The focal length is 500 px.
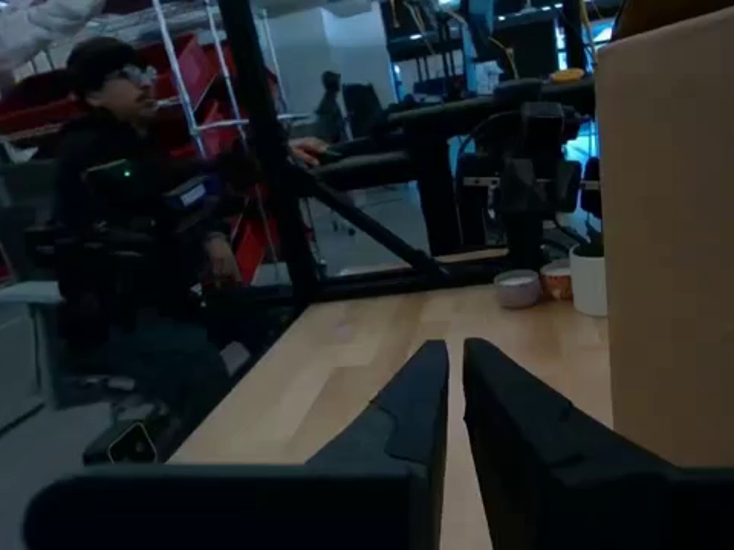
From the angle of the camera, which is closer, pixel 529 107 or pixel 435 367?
pixel 435 367

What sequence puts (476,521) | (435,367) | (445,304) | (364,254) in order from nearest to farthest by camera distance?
(435,367) < (476,521) < (445,304) < (364,254)

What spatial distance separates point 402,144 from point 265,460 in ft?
2.759

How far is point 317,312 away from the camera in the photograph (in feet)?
2.666

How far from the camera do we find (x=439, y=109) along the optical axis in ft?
3.397

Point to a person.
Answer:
[127, 199]

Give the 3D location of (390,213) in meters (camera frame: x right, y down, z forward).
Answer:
(0.055, -0.139, 1.125)

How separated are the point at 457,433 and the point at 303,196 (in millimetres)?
521

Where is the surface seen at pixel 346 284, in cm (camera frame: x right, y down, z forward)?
(-3.3, 1.7, 84.9)

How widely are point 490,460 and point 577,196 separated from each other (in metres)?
0.553

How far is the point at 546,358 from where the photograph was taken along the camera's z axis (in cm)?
50.9

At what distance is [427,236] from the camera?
3.633 ft

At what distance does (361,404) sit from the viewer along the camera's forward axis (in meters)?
0.504

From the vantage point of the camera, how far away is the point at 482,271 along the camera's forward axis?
0.762 m

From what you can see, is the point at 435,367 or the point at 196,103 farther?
the point at 196,103

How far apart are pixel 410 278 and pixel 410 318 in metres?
0.124

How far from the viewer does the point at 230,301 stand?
2.972ft

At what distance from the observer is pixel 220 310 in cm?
90.7
